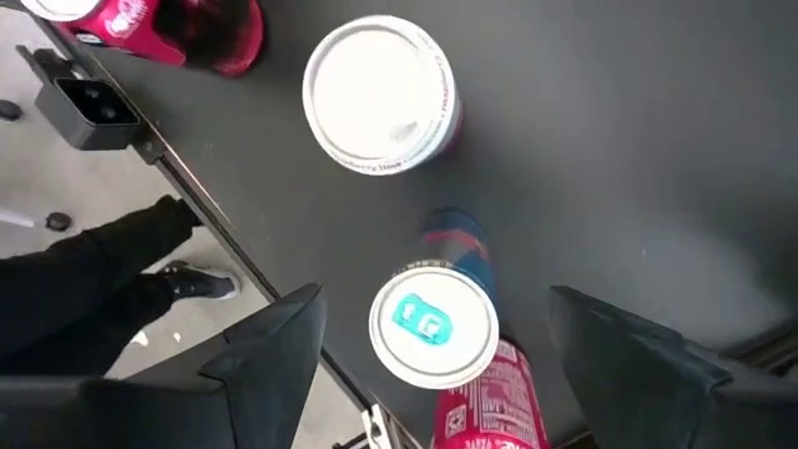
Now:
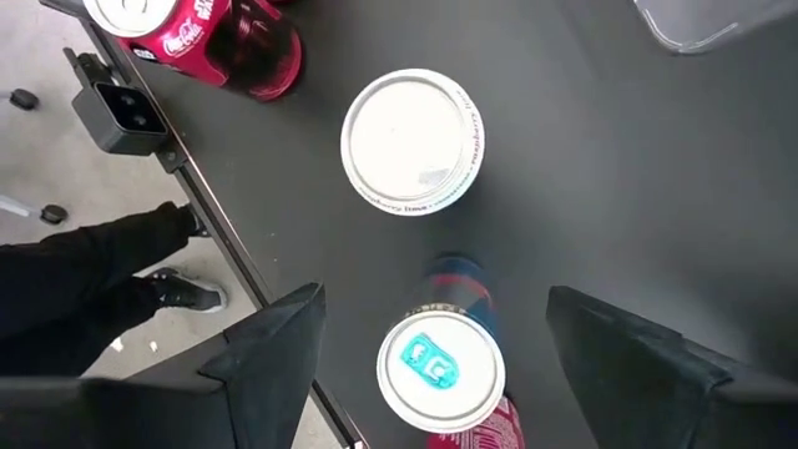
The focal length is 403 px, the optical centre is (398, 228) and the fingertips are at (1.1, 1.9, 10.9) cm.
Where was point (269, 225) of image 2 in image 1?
[256, 202]
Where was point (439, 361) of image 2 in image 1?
[431, 318]
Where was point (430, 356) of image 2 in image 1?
[422, 314]
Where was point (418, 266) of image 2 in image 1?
[410, 224]
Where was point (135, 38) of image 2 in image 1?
[73, 21]
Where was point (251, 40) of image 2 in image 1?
[202, 10]
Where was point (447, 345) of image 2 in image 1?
[438, 302]
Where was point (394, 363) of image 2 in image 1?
[387, 325]
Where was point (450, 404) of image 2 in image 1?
[447, 359]
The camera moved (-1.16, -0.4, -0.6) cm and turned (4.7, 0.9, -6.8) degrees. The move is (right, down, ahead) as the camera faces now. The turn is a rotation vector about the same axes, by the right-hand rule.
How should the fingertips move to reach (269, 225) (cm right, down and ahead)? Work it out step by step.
Match in image 1: (256, 202)
Lens distortion: small
With the camera's turn undone = (256, 202) rotated by (-4.7, -0.9, 6.8) degrees = (252, 218)
Shift in x = 252 − 269 = -17 px
Pixels from centre = 252 − 398 = -146 px
Depth = (focal length × move right − pixels from centre × move ahead) ÷ shift = (403 × (-1.16) − (-146) × (-0.6)) ÷ (-17) = (-467.48 − 87.6) ÷ (-17) = -555.08 ÷ (-17) = 32.7 cm
Right of the camera = (x − centre x) × depth ÷ focal length = (269 − 398) × 32.7 ÷ 403 = -10.5 cm
Down from the camera = (y − centre y) × depth ÷ focal length = (225 − 228) × 32.7 ÷ 403 = -0.2 cm
From the fingertips = (right, down, depth) − fingertips = (-10.5, -0.2, 32.7) − (1.1, 1.9, 10.9) = (-11.6, -2.1, 21.8) cm
Between the fingers? no
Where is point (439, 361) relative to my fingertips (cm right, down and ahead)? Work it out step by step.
Match in image 1: (431, 318)
Lens distortion: small
With the camera's turn undone = (431, 318) rotated by (-4.7, -0.9, 6.8) degrees = (412, 356)
Shift in x = 412 − 439 = -27 px
Pixels from centre = 412 − 398 = 14 px
Depth = (focal length × move right − pixels from centre × move ahead) ÷ shift = (403 × (-1.16) − 14 × (-0.6)) ÷ (-27) = (-467.48 − (-8.4)) ÷ (-27) = -459.08 ÷ (-27) = 17.0 cm
Right of the camera = (x − centre x) × depth ÷ focal length = (439 − 398) × 17.0 ÷ 403 = 1.7 cm
Down from the camera = (y − centre y) × depth ÷ focal length = (361 − 228) × 17.0 ÷ 403 = 5.6 cm
From the fingertips = (right, down, depth) − fingertips = (1.7, 5.6, 17.0) − (1.1, 1.9, 10.9) = (0.6, 3.7, 6.1) cm
Between the fingers? no
